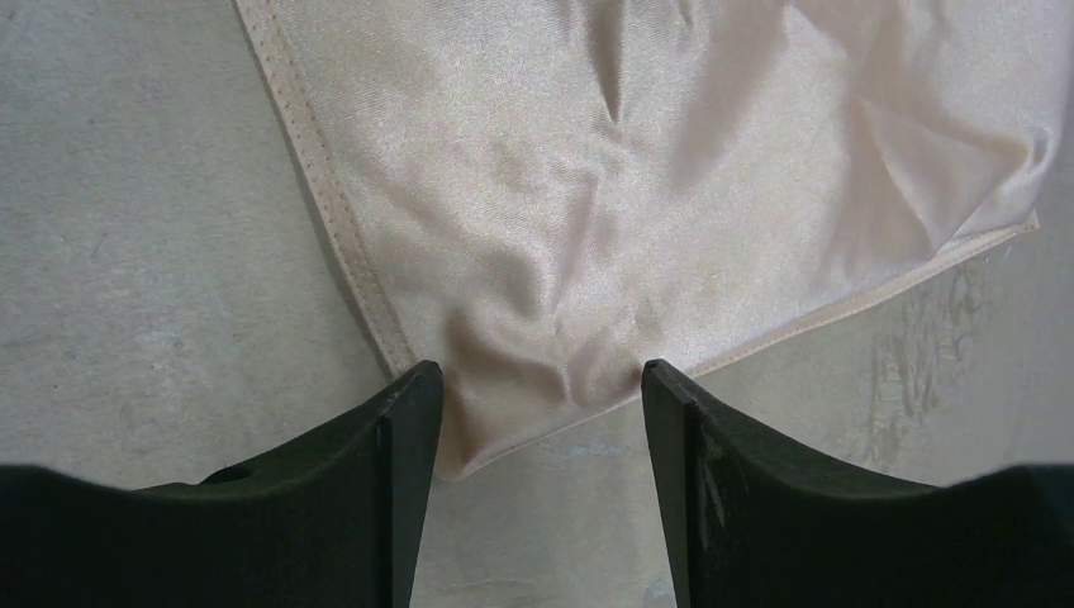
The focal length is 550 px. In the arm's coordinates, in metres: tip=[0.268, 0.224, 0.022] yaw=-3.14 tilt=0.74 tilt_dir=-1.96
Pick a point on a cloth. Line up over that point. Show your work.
Cloth: at (628, 183)
Where the gripper would land: (527, 355)
Offset right in the picture ≈ 0.032 m
Offset up in the picture ≈ 0.049 m
Picture right, in the arm's axes = (cos(yaw), sin(yaw)) = (cos(-3.14), sin(-3.14)) = (-1.000, -0.002)
Picture up, in the arm's axes = (-sin(yaw), cos(yaw)) = (0.002, -1.000)
Move = offset right · picture right + offset up · picture up = 0.032 · (-1.000, -0.002) + 0.049 · (0.002, -1.000) = (-0.032, -0.049) m
Target = tip + move = (0.268, 0.224) + (-0.032, -0.049) = (0.236, 0.175) m
Distance to move = √((-0.032)² + (-0.049)²) = 0.059 m
Lined up before the move (within 0.02 m)? 0.059 ≥ 0.02, so no
